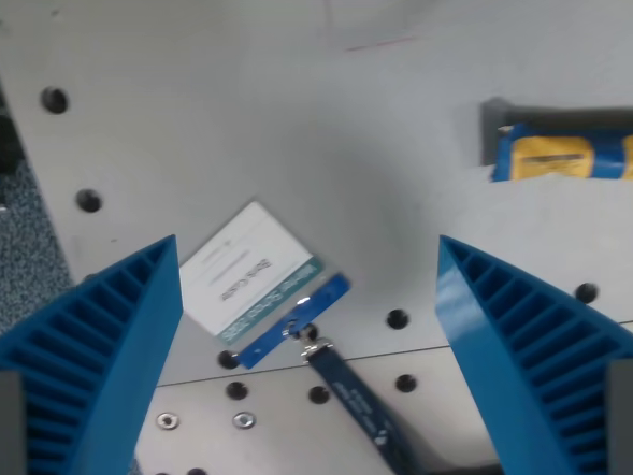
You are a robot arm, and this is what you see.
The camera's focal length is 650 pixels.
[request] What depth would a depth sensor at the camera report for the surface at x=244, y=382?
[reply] It's 51.9 centimetres away.
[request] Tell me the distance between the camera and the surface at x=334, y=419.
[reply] Maybe 53.7 centimetres.
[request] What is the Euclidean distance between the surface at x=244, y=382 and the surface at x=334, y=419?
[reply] Roughly 8.2 centimetres.
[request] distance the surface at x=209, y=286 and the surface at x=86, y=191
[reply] Roughly 10.9 centimetres in a straight line.
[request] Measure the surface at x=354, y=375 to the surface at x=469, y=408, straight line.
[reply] approx 10.2 centimetres
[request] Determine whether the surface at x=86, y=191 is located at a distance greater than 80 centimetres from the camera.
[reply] no
